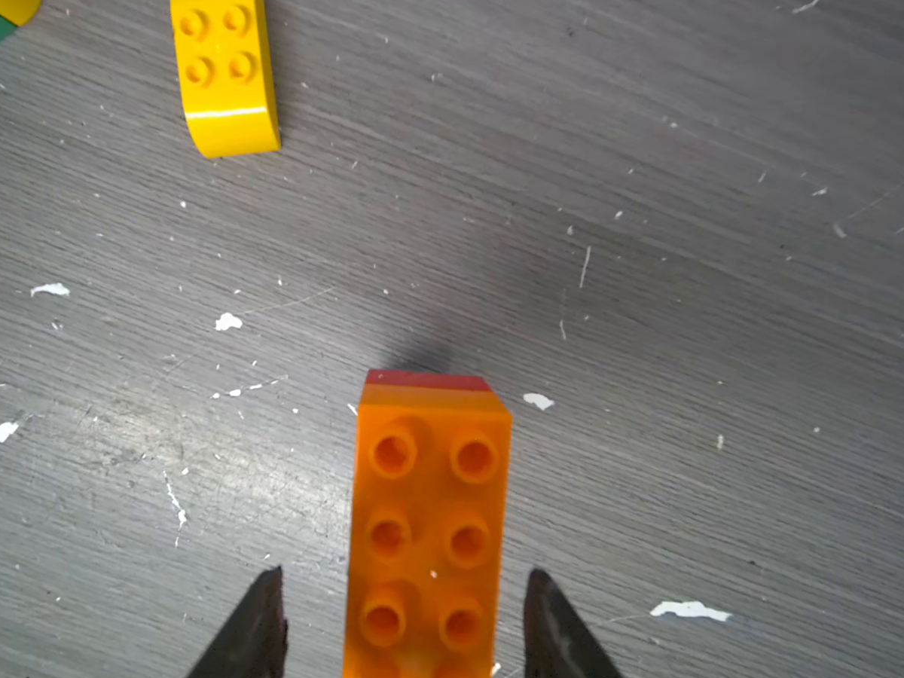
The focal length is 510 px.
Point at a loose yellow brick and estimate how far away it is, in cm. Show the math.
Location: (225, 65)
Edge pixels: (178, 73), (270, 63)
Apparent span = sqrt((270 - 178)^2 + (73 - 63)^2) = 93 px
Real span: about 3.3 cm
Distance from the camera = focal length * real span / apparent span = 510 * 3.3 / 93 = 18.1 cm
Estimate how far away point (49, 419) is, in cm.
21.3
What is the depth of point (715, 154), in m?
0.210
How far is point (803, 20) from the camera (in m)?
0.207
